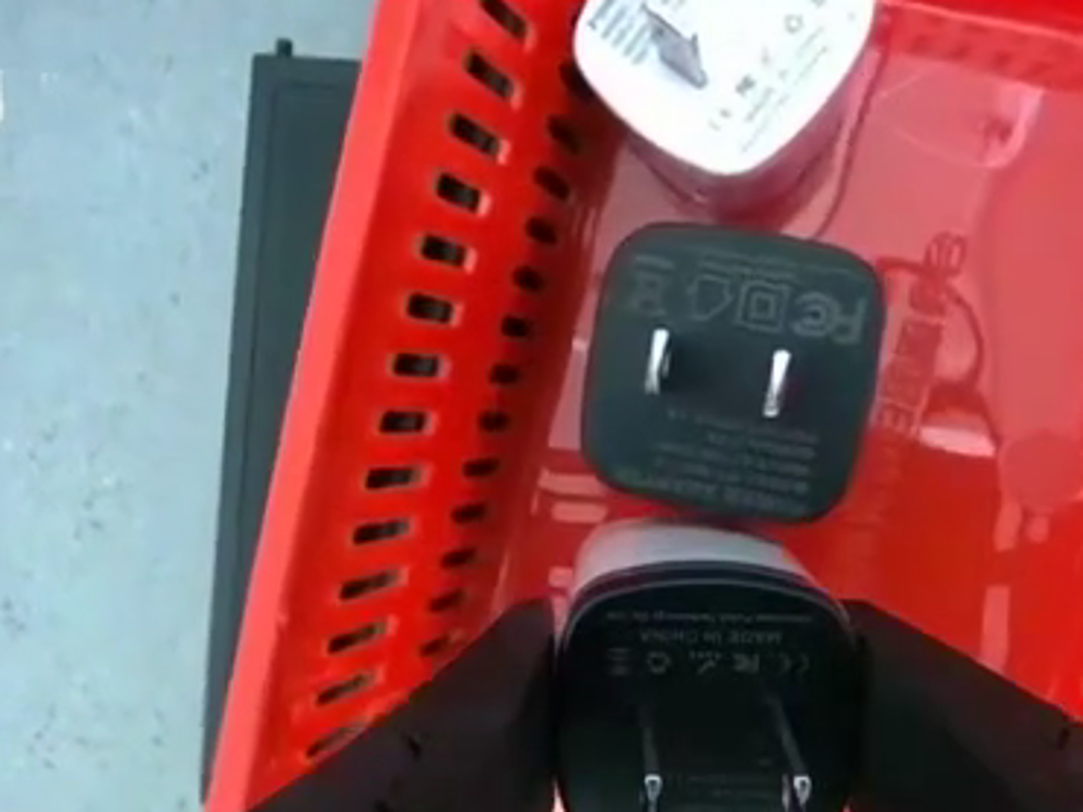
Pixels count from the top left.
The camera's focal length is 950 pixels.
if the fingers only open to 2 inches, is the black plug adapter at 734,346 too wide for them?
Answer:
no
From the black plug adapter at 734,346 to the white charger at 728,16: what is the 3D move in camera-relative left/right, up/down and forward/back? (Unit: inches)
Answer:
left: 0.0, up: 1.4, forward: 0.0
